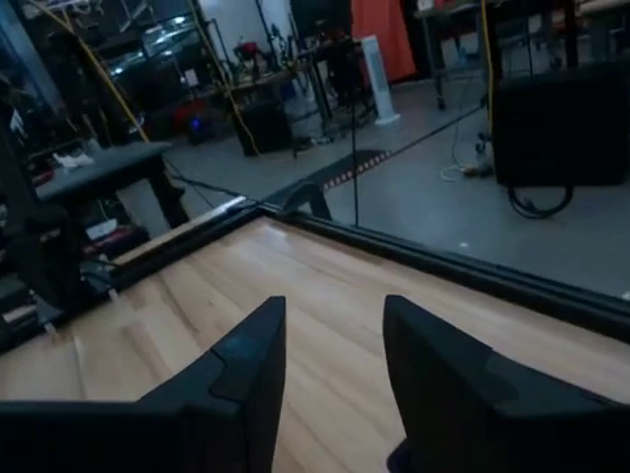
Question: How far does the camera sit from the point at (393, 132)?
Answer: Around 3.95 meters

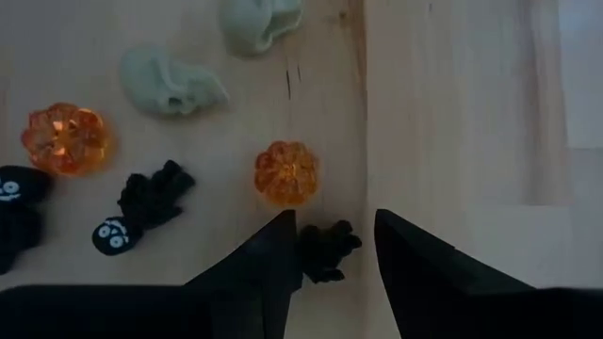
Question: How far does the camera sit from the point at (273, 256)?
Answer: Around 0.07 meters

